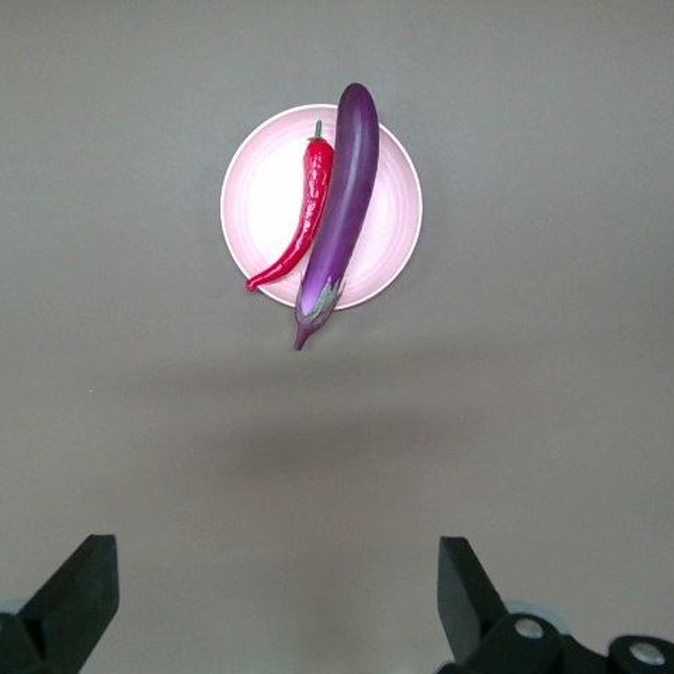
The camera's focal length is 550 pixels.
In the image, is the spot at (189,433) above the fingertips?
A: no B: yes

B

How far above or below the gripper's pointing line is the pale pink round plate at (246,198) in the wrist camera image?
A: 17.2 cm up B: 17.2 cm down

A

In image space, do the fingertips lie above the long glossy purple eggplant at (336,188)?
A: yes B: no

B

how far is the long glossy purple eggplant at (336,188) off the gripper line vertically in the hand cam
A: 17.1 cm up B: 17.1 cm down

A

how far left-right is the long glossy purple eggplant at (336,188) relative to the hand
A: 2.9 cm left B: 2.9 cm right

B

